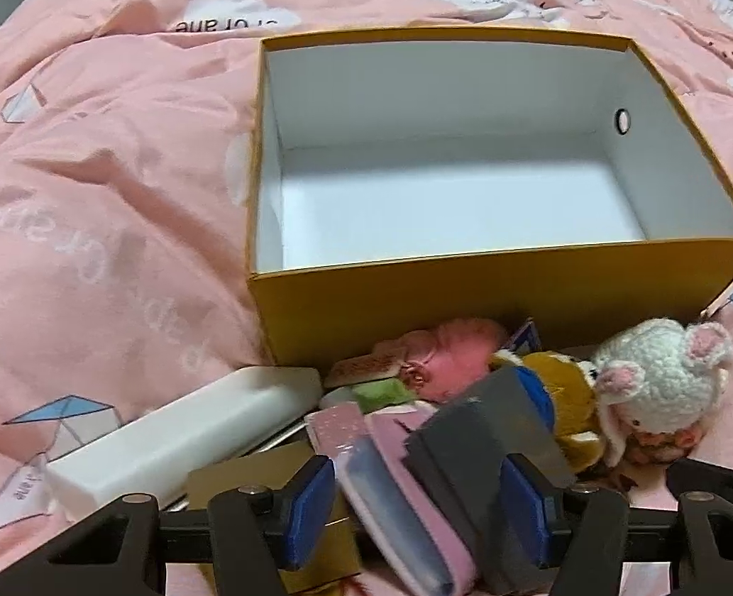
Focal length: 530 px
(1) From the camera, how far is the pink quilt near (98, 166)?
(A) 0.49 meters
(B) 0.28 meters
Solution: (B) 0.28 meters
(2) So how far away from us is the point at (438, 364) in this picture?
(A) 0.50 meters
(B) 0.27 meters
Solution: (B) 0.27 meters
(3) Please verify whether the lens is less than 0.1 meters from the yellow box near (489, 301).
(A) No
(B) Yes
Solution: (A) No
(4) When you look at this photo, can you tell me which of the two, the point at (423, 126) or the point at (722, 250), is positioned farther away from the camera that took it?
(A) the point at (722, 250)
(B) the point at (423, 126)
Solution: (B) the point at (423, 126)
